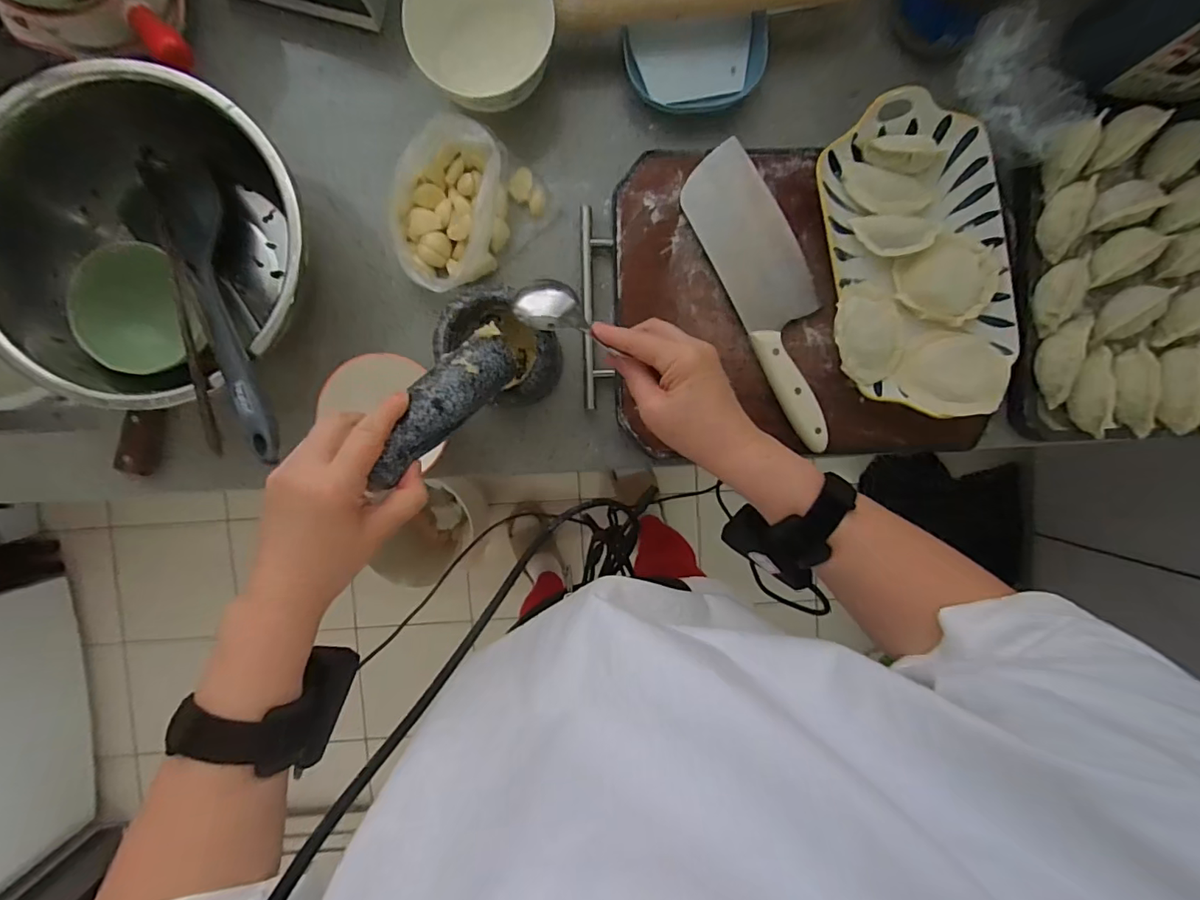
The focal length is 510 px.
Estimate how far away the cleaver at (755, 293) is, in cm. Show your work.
Opposite edges: (691, 173), (827, 447)
Real size ≈ 29.3 cm
Size in pixels = √((827 - 691)² + (447 - 173)²) = 306 px
Depth = focal length · real size / size in pixels = 510 · 29.3 / 306 = 48.8 cm
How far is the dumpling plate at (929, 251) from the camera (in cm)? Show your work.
Opposite edges: (899, 86), (937, 419)
Real size ≈ 31.2 cm
Size in pixels = √((937 - 899)² + (419 - 86)²) = 335 px
Depth = focal length · real size / size in pixels = 510 · 31.2 / 335 = 47.5 cm
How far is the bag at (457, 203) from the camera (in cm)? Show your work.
Opposite edges: (448, 113), (448, 291)
Real size ≈ 17.0 cm
Size in pixels = 291 - 113 = 178 px
Depth = focal length · real size / size in pixels = 510 · 17.0 / 178 = 48.7 cm
